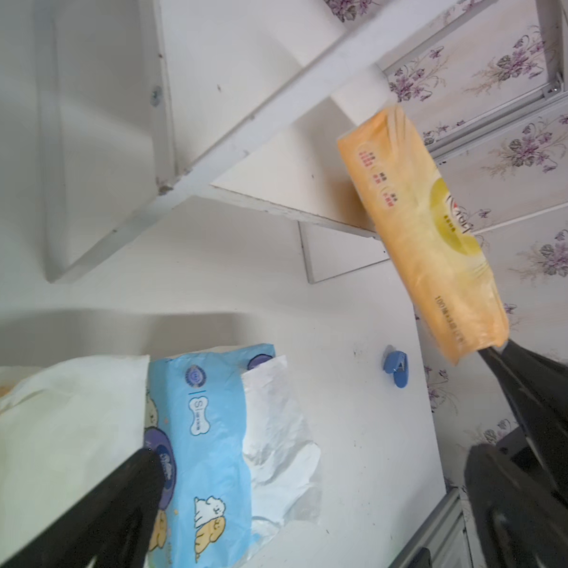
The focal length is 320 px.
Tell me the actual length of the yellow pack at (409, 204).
around 4.8 inches

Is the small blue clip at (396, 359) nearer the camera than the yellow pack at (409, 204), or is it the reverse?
the yellow pack

